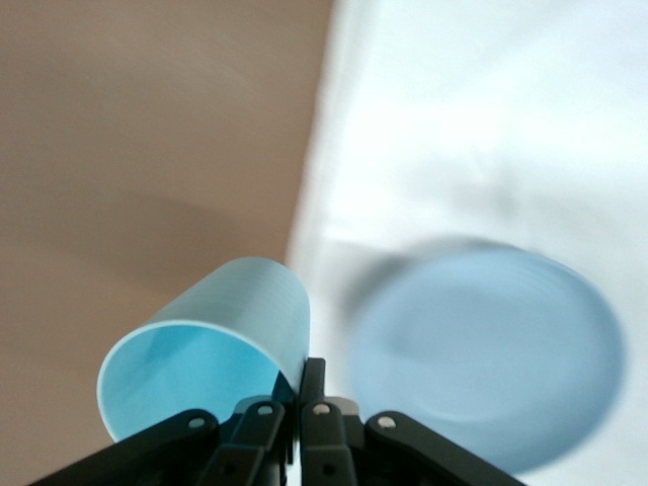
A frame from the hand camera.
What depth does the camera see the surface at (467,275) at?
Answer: approx. 27.8 cm
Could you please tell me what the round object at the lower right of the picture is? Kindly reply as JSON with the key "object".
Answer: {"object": "blue plate"}
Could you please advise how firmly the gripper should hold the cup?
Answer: Gently but securely, without squeezing hard
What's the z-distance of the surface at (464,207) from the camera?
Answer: approx. 27.0 cm
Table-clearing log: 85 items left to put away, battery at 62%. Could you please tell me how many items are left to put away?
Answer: 85 items
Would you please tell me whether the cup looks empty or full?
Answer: It looks empty
